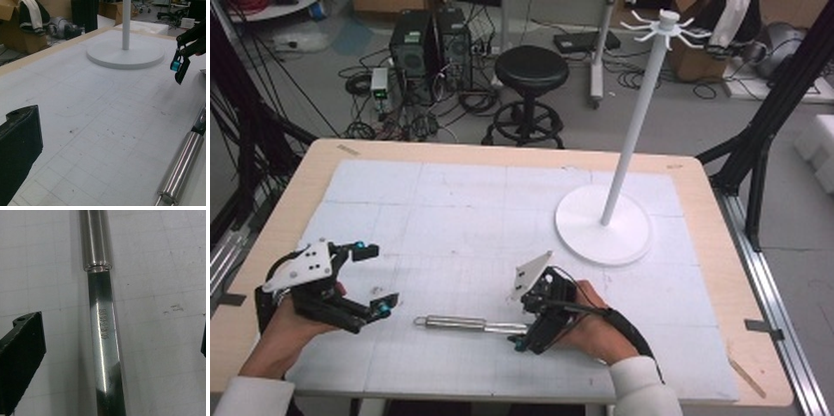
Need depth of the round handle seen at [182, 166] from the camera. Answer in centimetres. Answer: 20.7cm
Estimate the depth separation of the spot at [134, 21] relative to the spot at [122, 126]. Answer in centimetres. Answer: 233.3cm
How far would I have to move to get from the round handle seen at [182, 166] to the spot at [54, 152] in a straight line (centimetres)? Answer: 15.5cm
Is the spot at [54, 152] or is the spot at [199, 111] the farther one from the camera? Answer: the spot at [199, 111]
